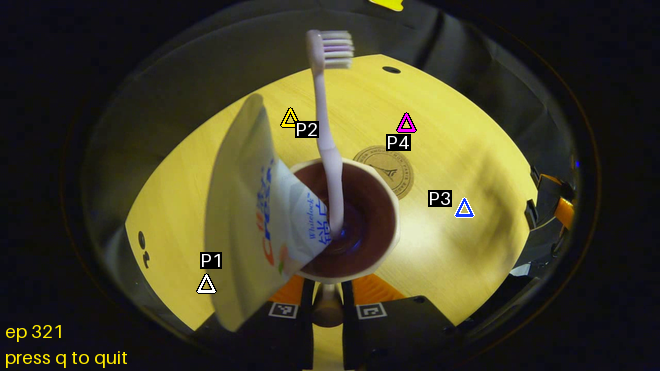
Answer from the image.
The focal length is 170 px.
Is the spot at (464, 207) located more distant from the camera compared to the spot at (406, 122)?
nope
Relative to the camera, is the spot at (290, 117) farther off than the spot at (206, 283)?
yep
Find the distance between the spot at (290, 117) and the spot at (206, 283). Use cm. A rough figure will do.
34
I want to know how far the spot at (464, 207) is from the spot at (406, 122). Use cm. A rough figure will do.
20
